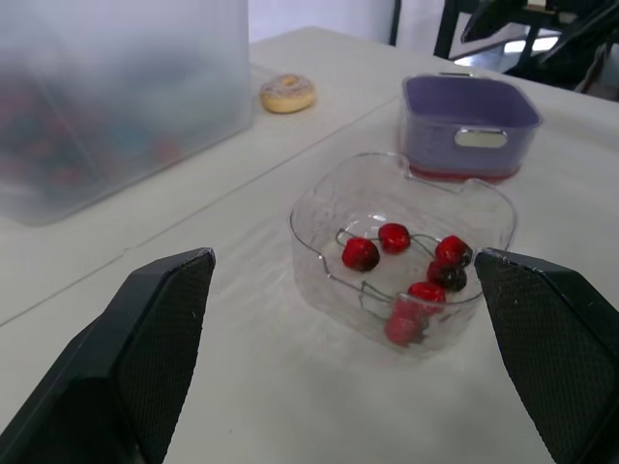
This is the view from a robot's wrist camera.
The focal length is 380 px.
Tell me the distance between point (591, 345) and point (403, 333).
Options: 39cm | 22cm
22cm

how far away is point (210, 198) from the camera in this shot
Options: 67cm | 17cm | 43cm | 27cm
43cm

How far from the camera would you say point (141, 310) is?
Options: 6cm | 3cm
6cm

